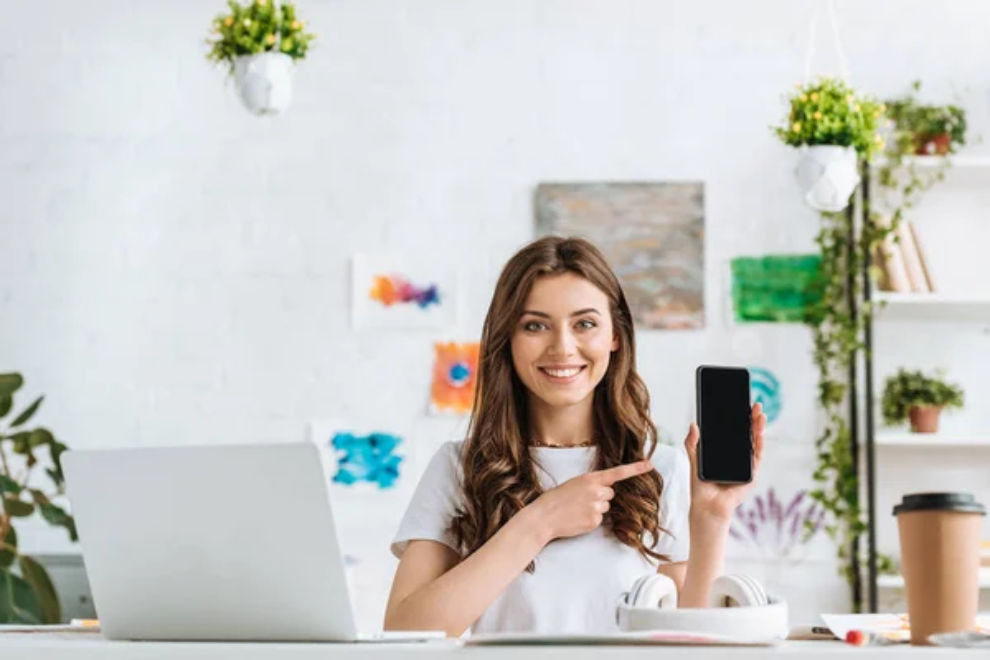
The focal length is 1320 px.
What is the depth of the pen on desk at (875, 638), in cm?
121.0
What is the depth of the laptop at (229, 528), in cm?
118.8
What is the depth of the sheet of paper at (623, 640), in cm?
104.8
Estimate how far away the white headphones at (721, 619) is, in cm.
120.9
